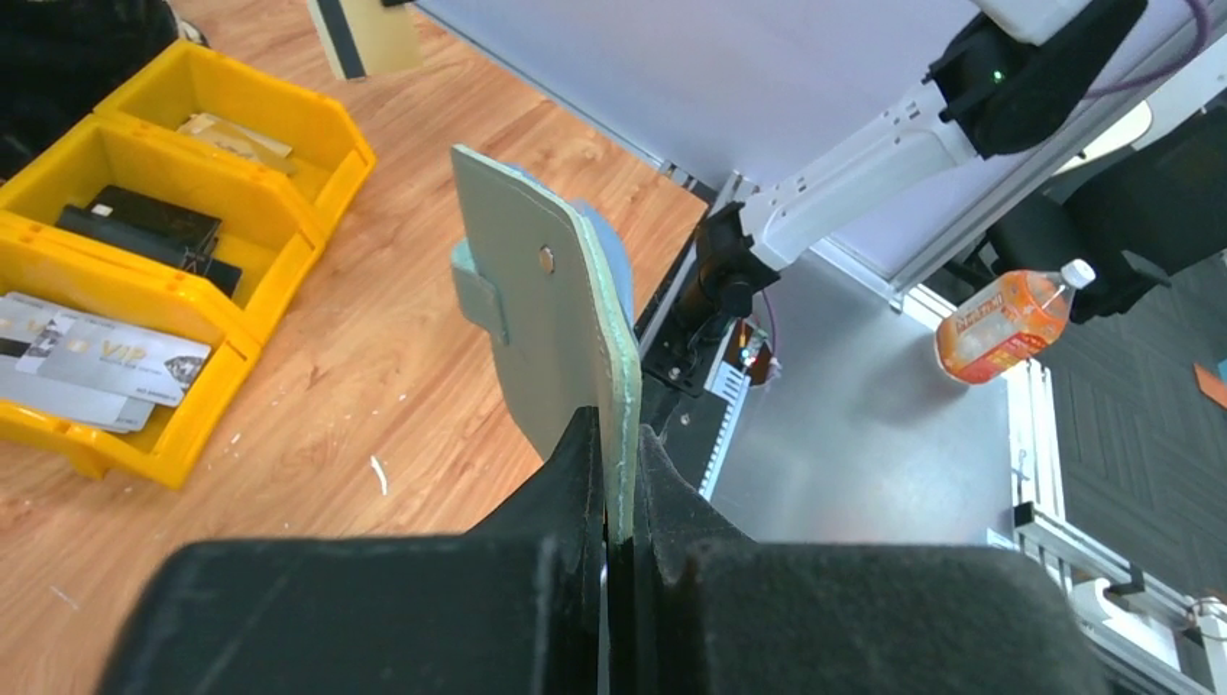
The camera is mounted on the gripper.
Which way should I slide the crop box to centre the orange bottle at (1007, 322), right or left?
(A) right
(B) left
(A)
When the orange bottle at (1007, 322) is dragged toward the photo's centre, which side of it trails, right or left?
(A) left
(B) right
(B)
